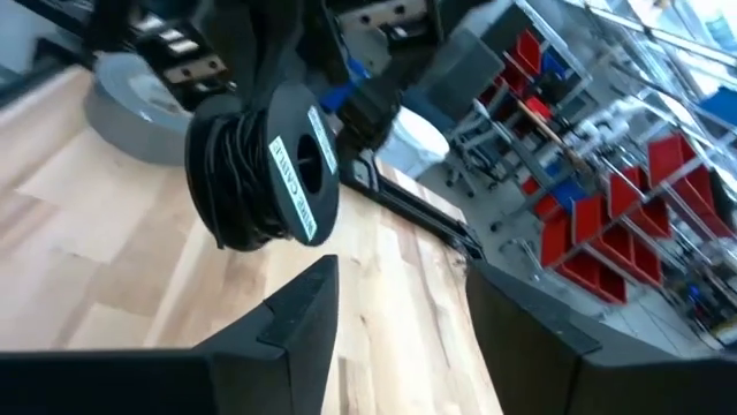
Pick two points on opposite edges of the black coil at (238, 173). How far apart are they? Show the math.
Physical size ≈ 5.2 cm
Opposite edges: (227, 114), (253, 249)
Apparent size = √((253 − 227)² + (249 − 114)²) = 137 px
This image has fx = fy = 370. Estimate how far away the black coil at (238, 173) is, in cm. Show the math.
Depth = focal length × physical size / apparent size = 370 × 5.2 / 137 = 14.0 cm
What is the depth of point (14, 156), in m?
0.310
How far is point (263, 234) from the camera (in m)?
0.143
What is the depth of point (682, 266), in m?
3.202
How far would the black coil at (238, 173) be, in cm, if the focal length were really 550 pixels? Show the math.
Depth = focal length × physical size / apparent size = 550 × 5.2 / 137 = 20.9 cm
